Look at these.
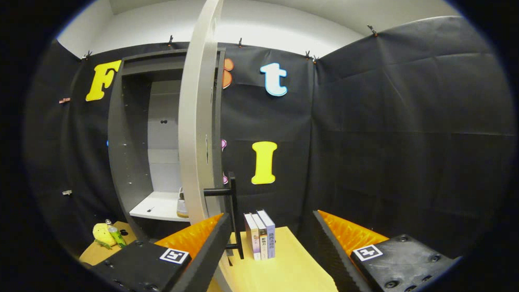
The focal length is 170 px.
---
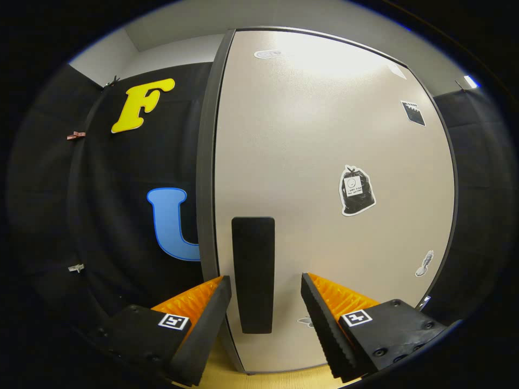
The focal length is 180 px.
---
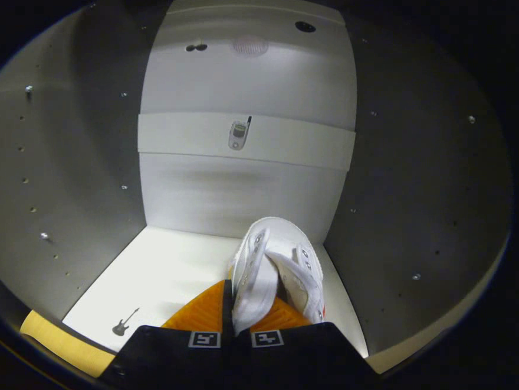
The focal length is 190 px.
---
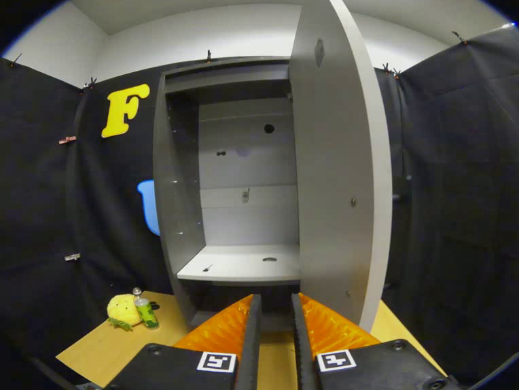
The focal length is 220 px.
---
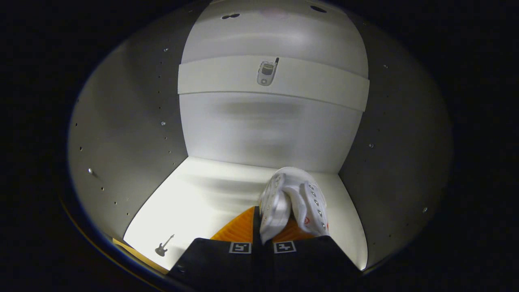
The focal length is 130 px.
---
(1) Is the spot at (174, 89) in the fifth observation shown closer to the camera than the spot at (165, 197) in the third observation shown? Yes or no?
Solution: yes
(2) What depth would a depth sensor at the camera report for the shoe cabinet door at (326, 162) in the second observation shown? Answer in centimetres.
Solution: about 14.6 cm
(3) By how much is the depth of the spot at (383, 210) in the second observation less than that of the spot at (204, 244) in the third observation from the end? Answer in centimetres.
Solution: 15.2 cm
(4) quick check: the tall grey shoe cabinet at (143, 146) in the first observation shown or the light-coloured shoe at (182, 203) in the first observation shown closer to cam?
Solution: the light-coloured shoe
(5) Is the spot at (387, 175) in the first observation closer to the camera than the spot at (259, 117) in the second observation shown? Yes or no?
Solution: no
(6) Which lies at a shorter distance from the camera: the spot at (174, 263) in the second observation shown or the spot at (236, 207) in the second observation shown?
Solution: the spot at (236, 207) in the second observation shown
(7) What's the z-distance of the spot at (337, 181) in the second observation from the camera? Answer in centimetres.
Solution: about 14.8 cm
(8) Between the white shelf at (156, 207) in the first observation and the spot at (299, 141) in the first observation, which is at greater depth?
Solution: the spot at (299, 141) in the first observation
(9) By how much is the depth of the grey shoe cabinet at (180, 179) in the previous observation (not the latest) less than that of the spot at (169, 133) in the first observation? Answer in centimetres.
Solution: 10.2 cm
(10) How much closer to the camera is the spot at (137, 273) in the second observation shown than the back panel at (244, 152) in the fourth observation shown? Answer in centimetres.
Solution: 25.9 cm
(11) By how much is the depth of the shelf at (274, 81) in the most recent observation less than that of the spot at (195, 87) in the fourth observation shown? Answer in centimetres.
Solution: 31.7 cm
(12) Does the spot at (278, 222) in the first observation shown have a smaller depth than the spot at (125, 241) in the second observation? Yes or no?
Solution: no
